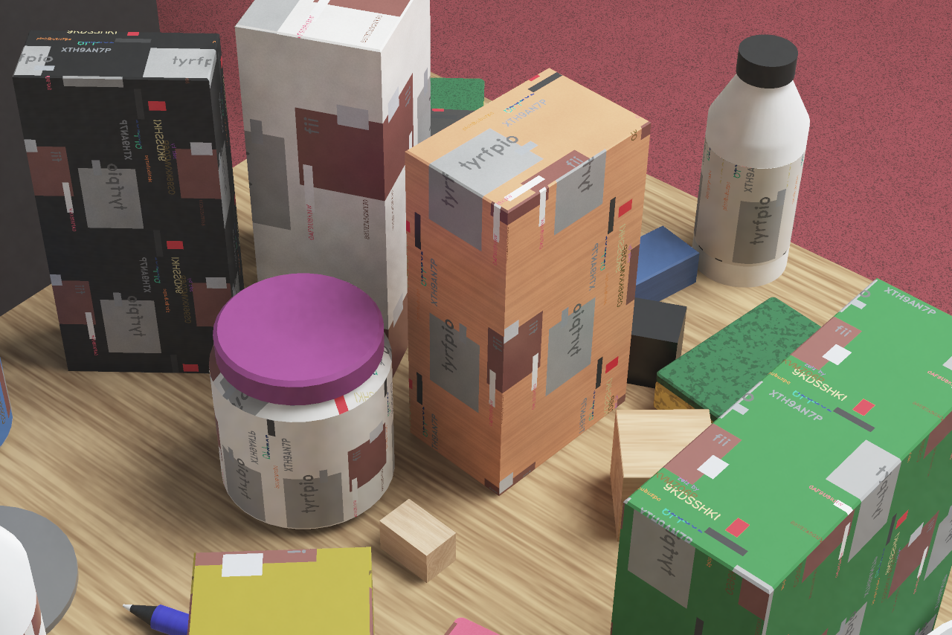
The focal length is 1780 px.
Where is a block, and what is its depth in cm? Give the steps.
Pixel: (654, 339)
Edges: (650, 387), (660, 302)
Span in the image = √((660 - 650)² + (387 - 302)²) = 86 px
Physical span ≈ 4.4 cm
Distance = focal length × physical span / span in the image = 1780 × 4.4 / 86 = 91.1 cm
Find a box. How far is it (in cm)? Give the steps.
Pixel: (132, 192)
Edges: (37, 209), (234, 190)
Span in the image = √((234 - 37)² + (209 - 190)²) = 198 px
Physical span ≈ 9.3 cm
Distance = focal length × physical span / span in the image = 1780 × 9.3 / 198 = 83.6 cm
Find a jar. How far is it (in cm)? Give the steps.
Pixel: (303, 401)
Edges: (297, 274), (305, 528)
Span in the image = √((305 - 297)² + (528 - 274)²) = 254 px
Physical span ≈ 11.8 cm
Distance = focal length × physical span / span in the image = 1780 × 11.8 / 254 = 82.7 cm
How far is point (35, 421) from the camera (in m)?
0.89
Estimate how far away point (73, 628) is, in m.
0.79
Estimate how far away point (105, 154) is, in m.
0.82
